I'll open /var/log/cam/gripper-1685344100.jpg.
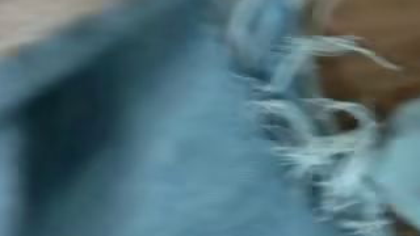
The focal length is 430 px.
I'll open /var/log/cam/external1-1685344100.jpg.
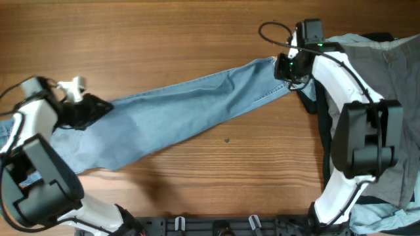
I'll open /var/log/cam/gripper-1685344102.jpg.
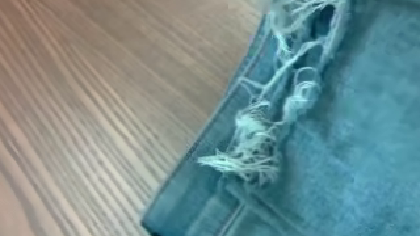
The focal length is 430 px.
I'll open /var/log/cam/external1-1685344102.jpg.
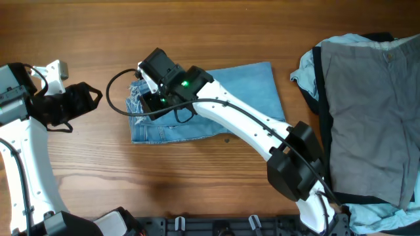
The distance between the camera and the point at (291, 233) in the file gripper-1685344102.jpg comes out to 0.221 metres.
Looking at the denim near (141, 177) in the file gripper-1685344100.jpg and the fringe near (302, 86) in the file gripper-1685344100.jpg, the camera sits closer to the fringe.
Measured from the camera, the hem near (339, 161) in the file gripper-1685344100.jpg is 0.126 metres away.
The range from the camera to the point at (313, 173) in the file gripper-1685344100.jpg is 0.132 metres.
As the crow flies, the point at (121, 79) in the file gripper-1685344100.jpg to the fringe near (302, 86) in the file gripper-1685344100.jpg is 0.065 metres.
